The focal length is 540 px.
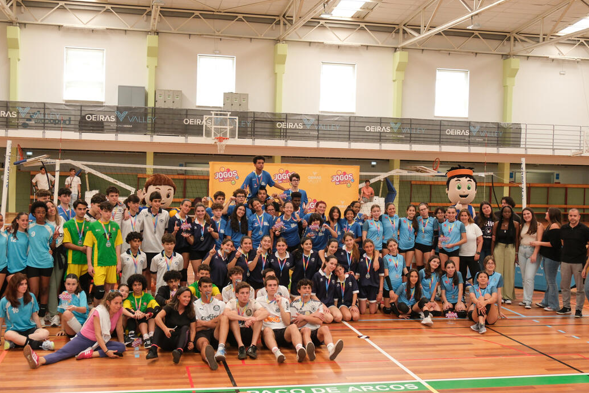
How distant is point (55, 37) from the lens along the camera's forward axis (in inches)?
828

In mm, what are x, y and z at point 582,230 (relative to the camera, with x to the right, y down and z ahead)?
(4549, 541, 8605)

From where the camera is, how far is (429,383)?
229 inches

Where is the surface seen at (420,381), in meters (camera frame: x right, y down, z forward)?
(1.36, 1.99, 5.86)

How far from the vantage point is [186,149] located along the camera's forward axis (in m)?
20.5

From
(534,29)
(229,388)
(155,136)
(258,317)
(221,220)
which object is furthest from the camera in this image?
(534,29)

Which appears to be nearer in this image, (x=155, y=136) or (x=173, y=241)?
(x=173, y=241)

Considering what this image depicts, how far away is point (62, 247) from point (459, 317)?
606 cm

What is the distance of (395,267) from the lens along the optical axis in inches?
346

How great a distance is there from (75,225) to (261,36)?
1672 centimetres

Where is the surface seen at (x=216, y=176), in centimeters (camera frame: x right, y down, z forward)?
(-186, -46, 1279)

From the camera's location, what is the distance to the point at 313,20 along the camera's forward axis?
22.6 m

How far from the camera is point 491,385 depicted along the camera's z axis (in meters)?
5.82

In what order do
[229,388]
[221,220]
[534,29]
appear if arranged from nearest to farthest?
[229,388]
[221,220]
[534,29]

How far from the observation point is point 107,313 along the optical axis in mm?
6441

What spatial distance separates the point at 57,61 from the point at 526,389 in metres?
20.7

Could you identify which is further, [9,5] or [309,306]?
[9,5]

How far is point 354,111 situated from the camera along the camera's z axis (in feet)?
76.8

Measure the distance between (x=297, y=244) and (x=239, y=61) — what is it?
49.9 feet

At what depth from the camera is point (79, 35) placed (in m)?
21.2

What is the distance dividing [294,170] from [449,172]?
3823 millimetres

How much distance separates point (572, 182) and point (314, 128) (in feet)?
45.8

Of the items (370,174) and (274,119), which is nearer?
(370,174)
